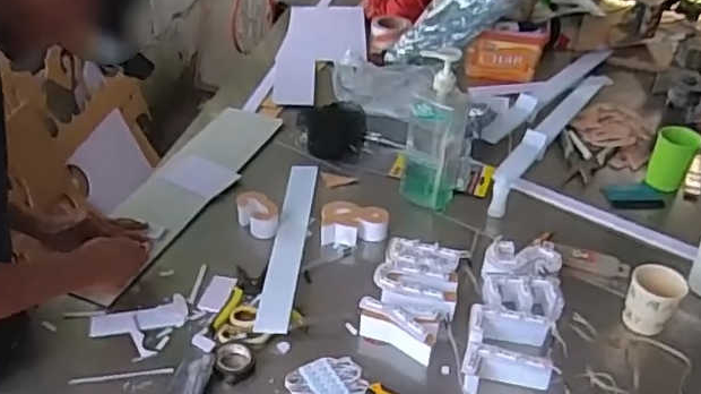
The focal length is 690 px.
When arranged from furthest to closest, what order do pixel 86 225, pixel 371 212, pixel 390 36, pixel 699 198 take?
pixel 390 36
pixel 699 198
pixel 371 212
pixel 86 225

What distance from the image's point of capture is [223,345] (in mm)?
973

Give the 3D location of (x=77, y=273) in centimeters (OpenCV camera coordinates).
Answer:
(-41.2, 11.6, 101.5)

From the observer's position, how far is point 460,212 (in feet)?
4.23

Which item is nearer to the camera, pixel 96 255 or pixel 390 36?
pixel 96 255

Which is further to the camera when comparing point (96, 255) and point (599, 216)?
point (599, 216)

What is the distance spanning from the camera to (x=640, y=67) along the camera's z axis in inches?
70.64

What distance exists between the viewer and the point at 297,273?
3.649 feet

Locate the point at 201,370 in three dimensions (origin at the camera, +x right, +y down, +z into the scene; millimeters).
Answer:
(-205, 239, 924)

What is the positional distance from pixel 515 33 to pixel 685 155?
54.6cm

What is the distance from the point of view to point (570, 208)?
1288mm

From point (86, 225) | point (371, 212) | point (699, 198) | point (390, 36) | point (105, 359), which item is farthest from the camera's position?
point (390, 36)

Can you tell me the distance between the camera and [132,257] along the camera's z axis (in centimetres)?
107.1

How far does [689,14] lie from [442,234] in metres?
1.42

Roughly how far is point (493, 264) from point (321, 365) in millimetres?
337

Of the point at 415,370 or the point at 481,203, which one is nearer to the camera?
the point at 415,370

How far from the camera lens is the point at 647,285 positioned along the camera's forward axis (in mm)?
1039

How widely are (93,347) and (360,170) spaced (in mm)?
648

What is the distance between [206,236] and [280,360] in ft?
1.00

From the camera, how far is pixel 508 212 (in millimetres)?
1295

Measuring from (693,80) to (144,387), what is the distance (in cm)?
139.5

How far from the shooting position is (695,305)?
1155mm

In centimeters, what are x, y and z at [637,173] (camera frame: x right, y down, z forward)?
(61.3, -4.6, 152.2)
